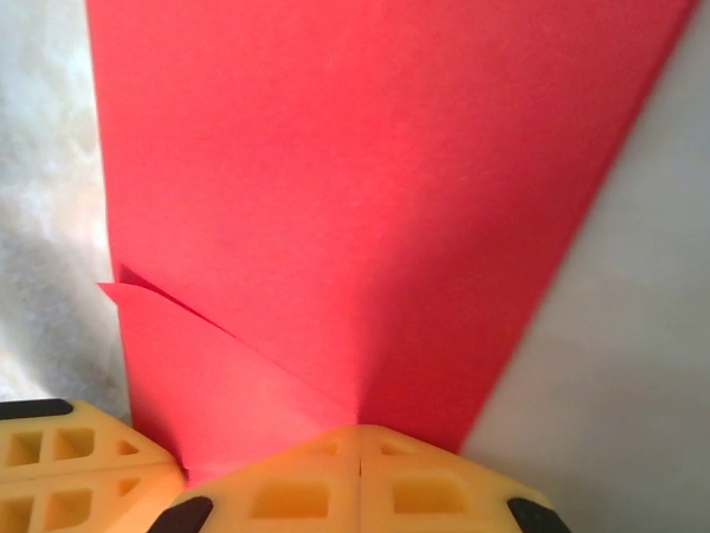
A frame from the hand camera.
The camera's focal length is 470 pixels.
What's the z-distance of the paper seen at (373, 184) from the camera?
7.0 cm from the camera.
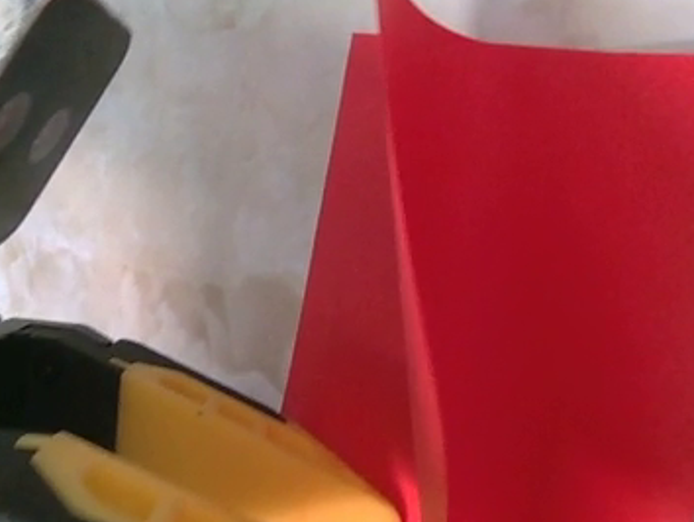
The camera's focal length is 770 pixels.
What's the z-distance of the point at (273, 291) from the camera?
18.0 cm from the camera.
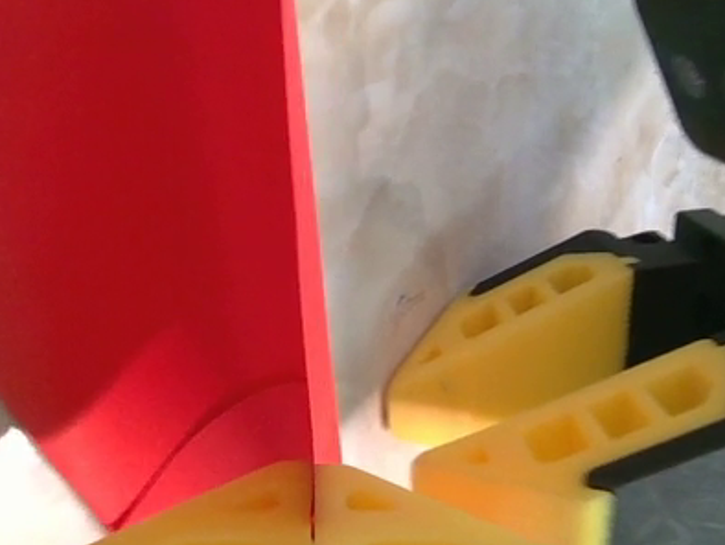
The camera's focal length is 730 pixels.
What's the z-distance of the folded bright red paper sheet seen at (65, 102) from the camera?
9.4 cm from the camera.
